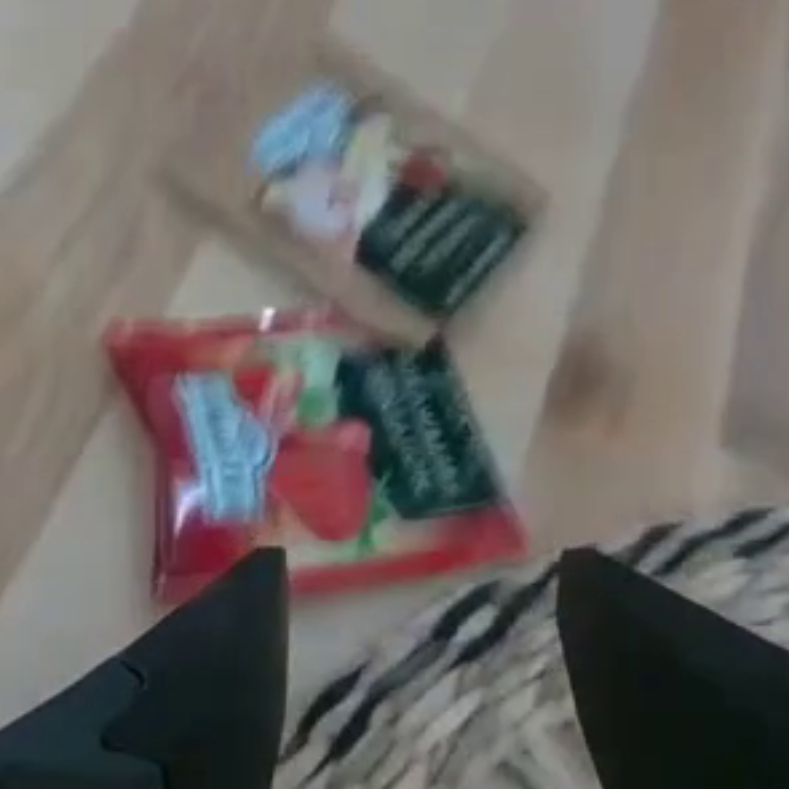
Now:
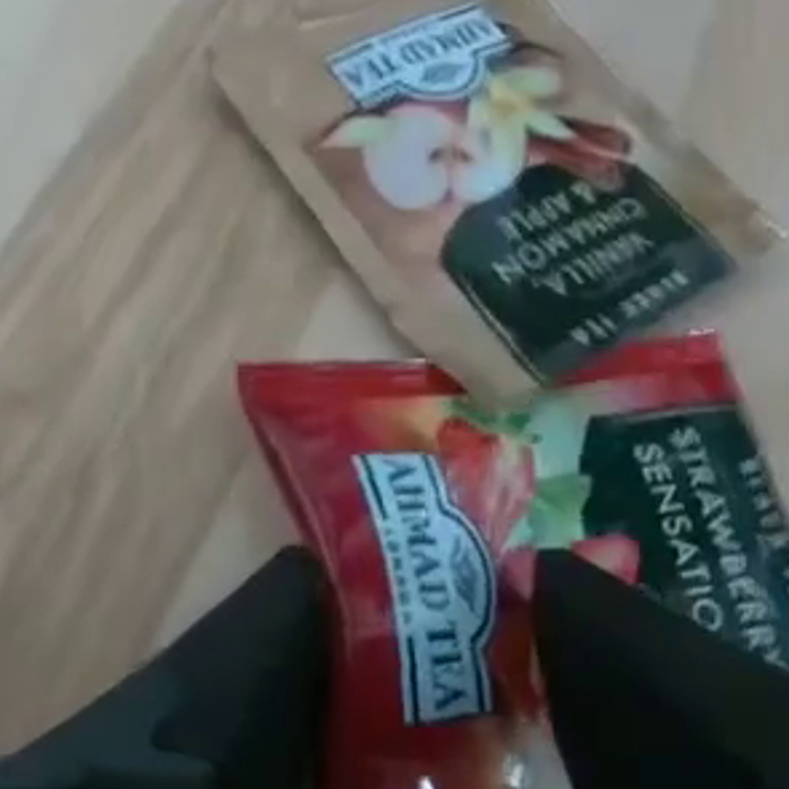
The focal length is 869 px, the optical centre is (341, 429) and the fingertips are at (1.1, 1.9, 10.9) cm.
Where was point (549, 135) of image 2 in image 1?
[398, 160]
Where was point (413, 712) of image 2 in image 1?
[210, 507]
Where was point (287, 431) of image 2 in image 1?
[139, 360]
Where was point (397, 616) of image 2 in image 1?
[200, 460]
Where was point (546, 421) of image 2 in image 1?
[314, 352]
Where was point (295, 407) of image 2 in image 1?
[145, 346]
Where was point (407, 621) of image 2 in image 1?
[206, 462]
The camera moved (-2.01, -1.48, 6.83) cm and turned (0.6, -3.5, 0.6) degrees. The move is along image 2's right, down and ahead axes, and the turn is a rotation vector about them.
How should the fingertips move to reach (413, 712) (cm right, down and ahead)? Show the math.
Same point in image 1: (210, 507)
Lens distortion: small
With the camera's turn undone = (210, 507) rotated by (-0.6, 3.5, -0.6) degrees = (265, 517)
Shift in y = 517 - 712 = -195 px
Pixels from centre = 517 - 429 = 88 px
Depth = (focal length * move down - pixels from centre * move ahead) / shift = (869 * (-1.48) - 88 * 6.83) / (-195) = (-1286.12 - 601.04) / (-195) = -1887.16 / (-195) = 9.7 cm
Right of the camera = (x - centre x) * depth / focal length = (413 - 341) * 9.7 / 869 = 0.8 cm
Down from the camera = (y - centre y) * depth / focal length = (712 - 429) * 9.7 / 869 = 3.2 cm
Offset = (right, down, depth) - fingertips = (0.8, 3.2, 9.7) - (1.1, 1.9, 10.9) = (-0.3, 1.3, -1.2) cm
Would closing now pinch that exact spot? yes
